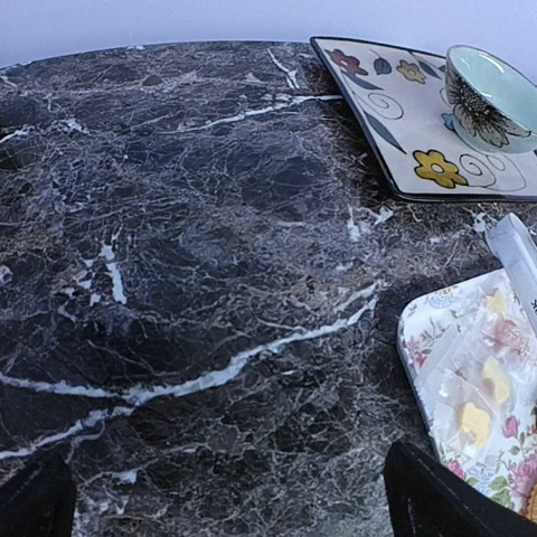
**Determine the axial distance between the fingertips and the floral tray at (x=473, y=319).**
10.7 cm

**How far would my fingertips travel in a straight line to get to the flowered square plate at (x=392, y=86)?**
35.0 cm

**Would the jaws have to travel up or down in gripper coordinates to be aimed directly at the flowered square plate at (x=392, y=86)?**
up

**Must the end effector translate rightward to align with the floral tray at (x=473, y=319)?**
yep

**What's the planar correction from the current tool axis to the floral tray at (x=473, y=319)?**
right: 15.0 cm; down: 2.1 cm

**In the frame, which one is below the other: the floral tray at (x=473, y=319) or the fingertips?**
the fingertips

